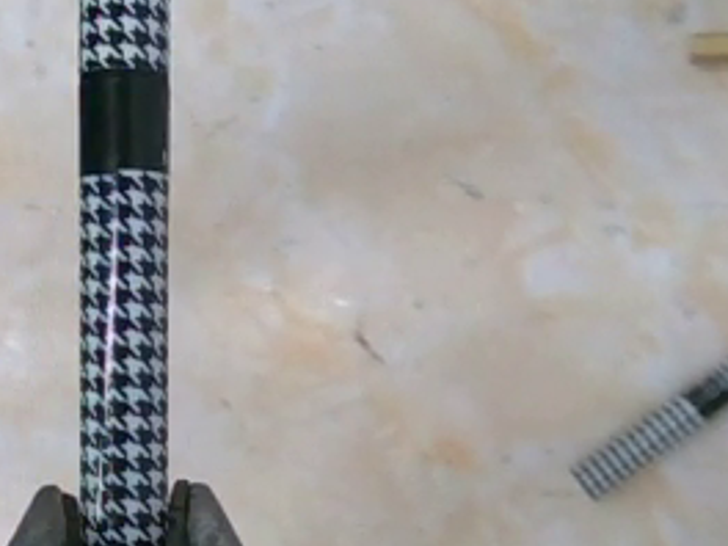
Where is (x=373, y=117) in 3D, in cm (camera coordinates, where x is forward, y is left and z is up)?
(33.7, -0.1, 4.3)

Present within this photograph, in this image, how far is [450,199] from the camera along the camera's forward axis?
335 mm

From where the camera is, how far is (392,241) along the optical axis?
0.336 m

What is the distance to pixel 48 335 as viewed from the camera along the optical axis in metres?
0.343

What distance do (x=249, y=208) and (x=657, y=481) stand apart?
0.433 ft

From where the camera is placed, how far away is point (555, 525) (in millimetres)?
330

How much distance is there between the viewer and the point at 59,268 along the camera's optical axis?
343mm

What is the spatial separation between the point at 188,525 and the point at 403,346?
214 mm

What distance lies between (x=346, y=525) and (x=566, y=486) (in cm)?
6.0

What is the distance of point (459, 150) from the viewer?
0.335m

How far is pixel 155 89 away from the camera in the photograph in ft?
0.403

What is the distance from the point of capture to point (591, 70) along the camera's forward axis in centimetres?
33.3

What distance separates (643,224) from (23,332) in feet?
0.577

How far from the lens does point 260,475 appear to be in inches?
13.24

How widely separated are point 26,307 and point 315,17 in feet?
0.386

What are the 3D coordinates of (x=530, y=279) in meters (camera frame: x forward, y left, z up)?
(0.332, -0.043, -0.002)

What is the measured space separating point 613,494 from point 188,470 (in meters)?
0.116

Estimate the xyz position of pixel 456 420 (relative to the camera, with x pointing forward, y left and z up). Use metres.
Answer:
(0.333, -0.024, -0.041)
